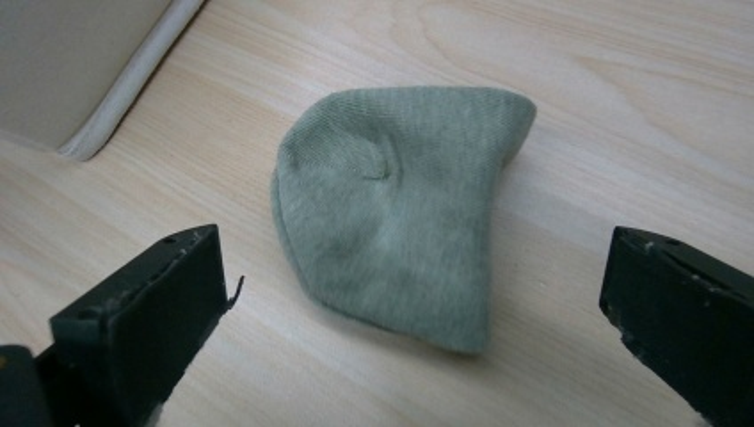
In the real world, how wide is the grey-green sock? 7.5 cm
